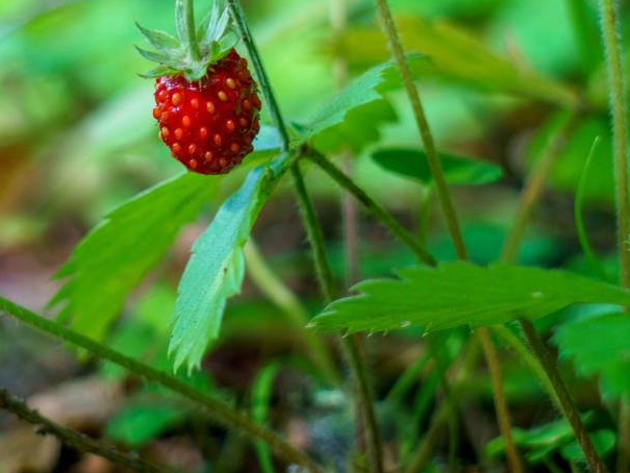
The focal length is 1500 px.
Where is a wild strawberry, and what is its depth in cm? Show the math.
Position in the image: (202, 95)
Endpoints: (181, 1), (221, 172)
Apparent size = √((221 − 181)² + (172 − 1)²) = 176 px
Physical size ≈ 2.0 cm
Depth = focal length × physical size ÷ apparent size = 1500 × 2.0 ÷ 176 = 17.0 cm
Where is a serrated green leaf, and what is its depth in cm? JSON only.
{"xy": [470, 296], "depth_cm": 15.5}
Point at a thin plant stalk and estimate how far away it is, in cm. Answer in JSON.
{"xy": [46, 324], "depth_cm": 17.1}
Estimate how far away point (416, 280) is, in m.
0.155
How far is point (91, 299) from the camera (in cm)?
19.6
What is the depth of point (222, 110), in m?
0.165
